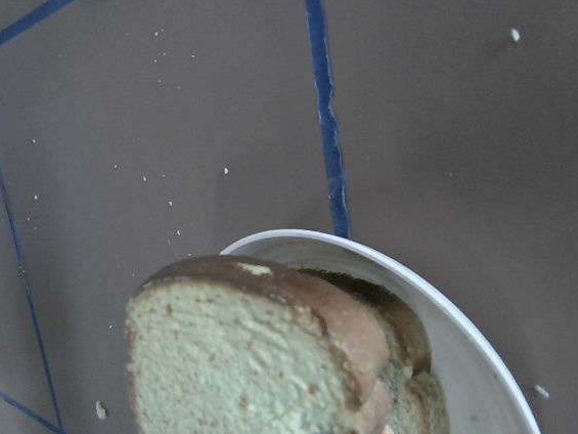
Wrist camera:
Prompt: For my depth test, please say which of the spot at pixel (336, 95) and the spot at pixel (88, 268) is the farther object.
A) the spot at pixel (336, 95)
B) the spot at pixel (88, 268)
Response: B

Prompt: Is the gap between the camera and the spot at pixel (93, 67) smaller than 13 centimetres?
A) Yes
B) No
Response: B

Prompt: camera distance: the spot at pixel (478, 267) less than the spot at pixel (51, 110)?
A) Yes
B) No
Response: A

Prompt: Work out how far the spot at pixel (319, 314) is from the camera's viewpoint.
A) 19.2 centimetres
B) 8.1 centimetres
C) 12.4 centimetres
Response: C

